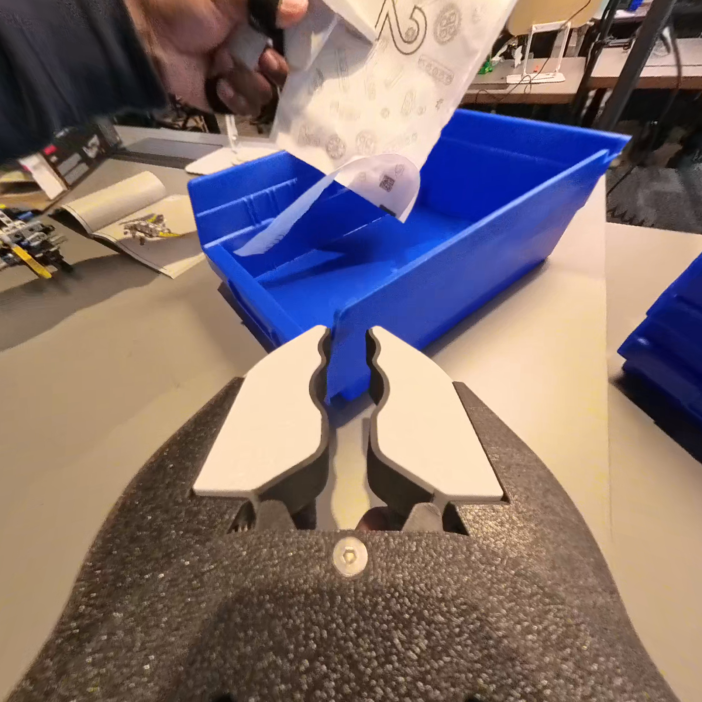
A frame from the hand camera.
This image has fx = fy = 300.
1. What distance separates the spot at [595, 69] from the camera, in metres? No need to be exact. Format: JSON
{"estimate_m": 1.15}
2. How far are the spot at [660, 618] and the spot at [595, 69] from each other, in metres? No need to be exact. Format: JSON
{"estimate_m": 1.75}
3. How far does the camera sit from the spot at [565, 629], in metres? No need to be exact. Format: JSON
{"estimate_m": 0.04}
